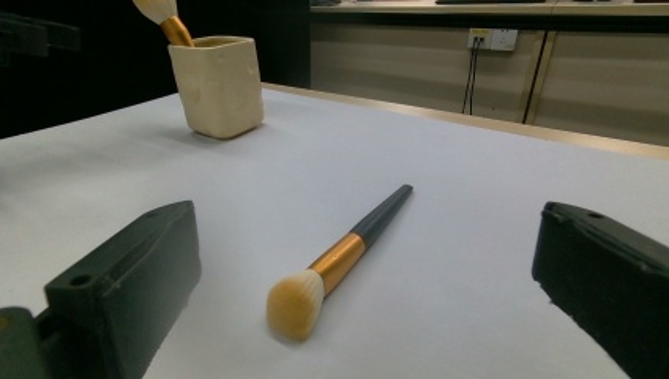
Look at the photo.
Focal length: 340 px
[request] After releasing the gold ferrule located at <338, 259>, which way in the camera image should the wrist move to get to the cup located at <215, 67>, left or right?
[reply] left
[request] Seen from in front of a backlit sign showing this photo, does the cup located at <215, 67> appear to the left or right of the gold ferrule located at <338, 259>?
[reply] left
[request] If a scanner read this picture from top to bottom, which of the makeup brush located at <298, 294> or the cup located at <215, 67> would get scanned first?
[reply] the cup
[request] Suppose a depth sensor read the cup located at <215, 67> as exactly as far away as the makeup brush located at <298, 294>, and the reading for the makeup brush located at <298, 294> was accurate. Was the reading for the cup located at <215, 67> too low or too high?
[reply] too low
